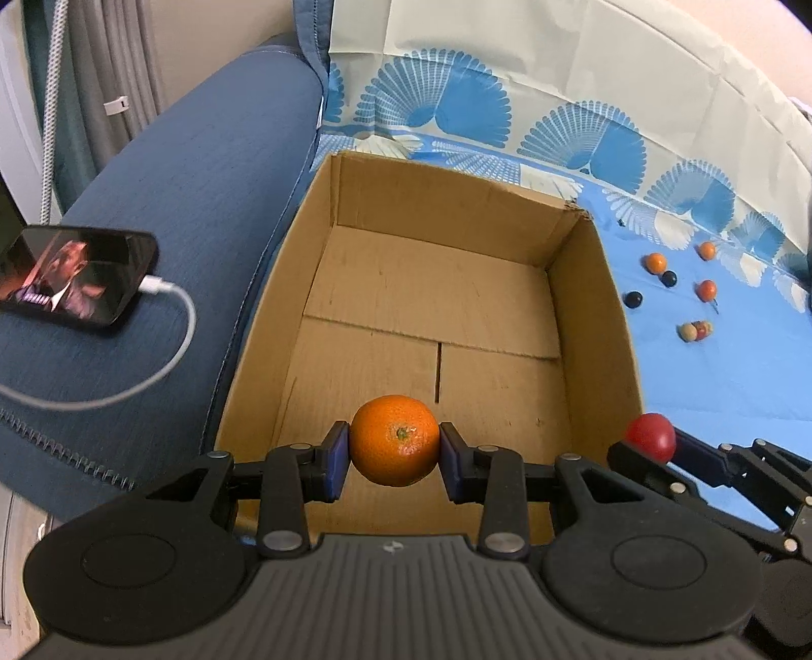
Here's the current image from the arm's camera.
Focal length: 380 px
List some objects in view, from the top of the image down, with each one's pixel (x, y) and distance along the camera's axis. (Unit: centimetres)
- blue sofa: [220, 178], 28.6 cm
- small orange ball: [707, 250], 54.1 cm
- small orange ball: [656, 263], 48.7 cm
- white charging cable: [150, 285], 19.0 cm
- small orange ball: [706, 291], 47.7 cm
- small black ball: [633, 299], 45.1 cm
- cardboard box: [496, 307], 38.8 cm

